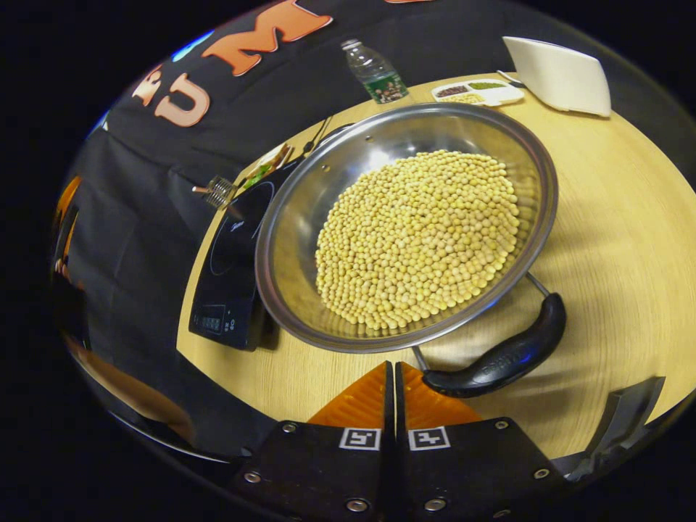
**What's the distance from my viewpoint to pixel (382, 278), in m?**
0.189 meters

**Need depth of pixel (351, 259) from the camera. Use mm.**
218 millimeters

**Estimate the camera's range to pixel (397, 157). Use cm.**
23.9 centimeters

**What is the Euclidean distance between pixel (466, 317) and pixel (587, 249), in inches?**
5.4 inches

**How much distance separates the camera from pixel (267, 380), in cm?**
23.8 centimeters

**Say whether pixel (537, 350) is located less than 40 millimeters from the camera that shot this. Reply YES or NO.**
NO

